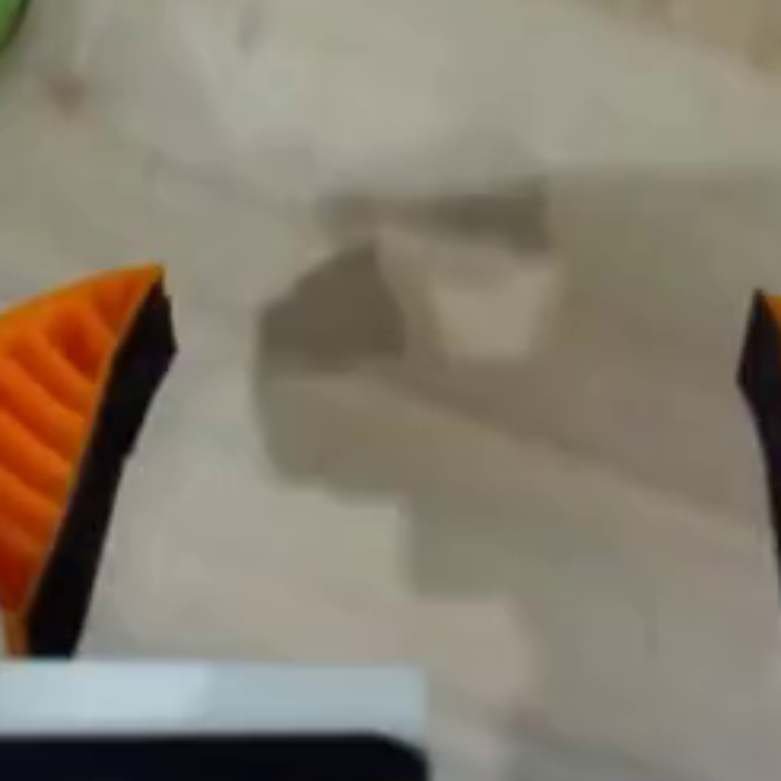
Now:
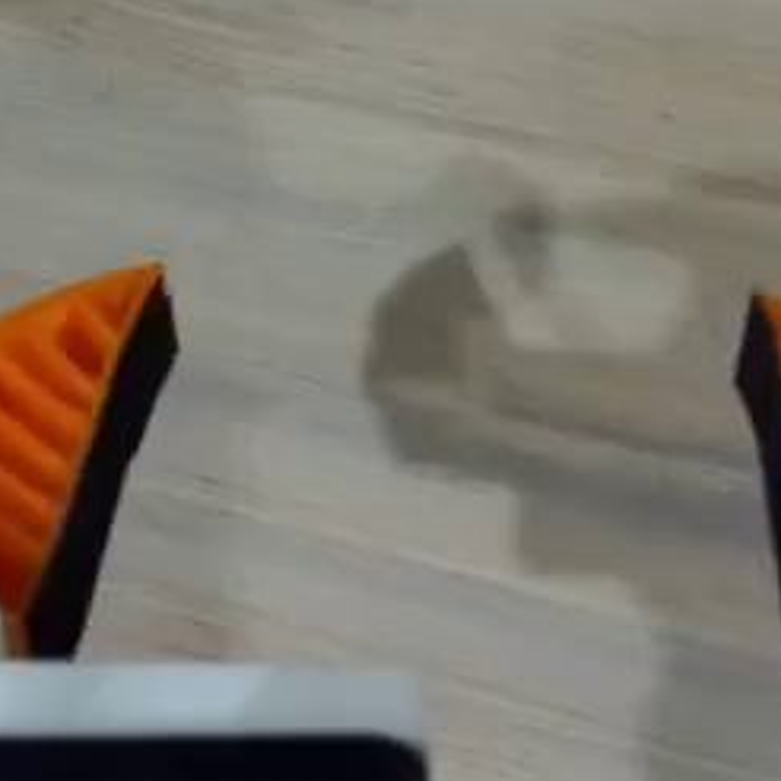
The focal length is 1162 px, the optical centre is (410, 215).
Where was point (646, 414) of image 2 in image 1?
[561, 742]
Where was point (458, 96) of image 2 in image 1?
[410, 364]
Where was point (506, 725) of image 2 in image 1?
out of view
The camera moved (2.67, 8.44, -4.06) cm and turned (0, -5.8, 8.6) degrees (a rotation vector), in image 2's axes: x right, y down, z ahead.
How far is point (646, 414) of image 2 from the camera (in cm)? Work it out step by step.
Same point in image 1: (561, 742)
Lens distortion: small
Corrected for the turn = (561, 742) rotated by (0, 5.8, -8.6) degrees = (762, 716)
Shift in y = 716 - 414 = 302 px
Pixels from centre = 716 - 215 = 501 px
Depth = (focal length * move down - pixels from centre * move ahead) / shift = (1162 * 8.44 - 501 * (-4.06)) / 302 = (9807.28 - (-2034.06)) / 302 = 11841.34 / 302 = 39.2 cm
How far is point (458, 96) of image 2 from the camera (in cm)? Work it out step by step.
Same point in image 1: (410, 364)
Lens distortion: small
Corrected for the turn = (410, 364) rotated by (0, 5.8, -8.6) degrees = (550, 354)
Shift in y = 354 - 96 = 258 px
Pixels from centre = 354 - 215 = 139 px
Depth = (focal length * move down - pixels from centre * move ahead) / shift = (1162 * 8.44 - 139 * (-4.06)) / 258 = (9807.28 - (-564.34)) / 258 = 10371.62 / 258 = 40.2 cm
